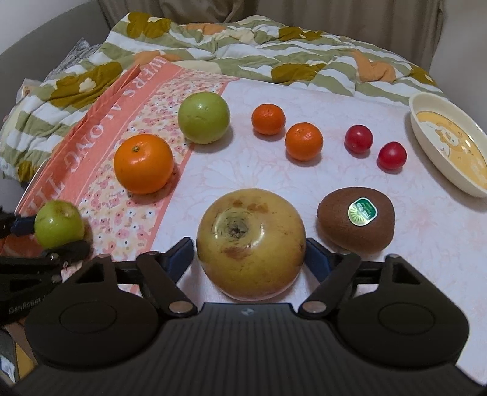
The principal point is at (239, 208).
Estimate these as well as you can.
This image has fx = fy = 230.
Query: Please provide the camera-relative position of the kiwi as an (x, y, z) triple in inches, using the convention x right, y down, z forward.
Result: 2.9, 1.0, 5.5
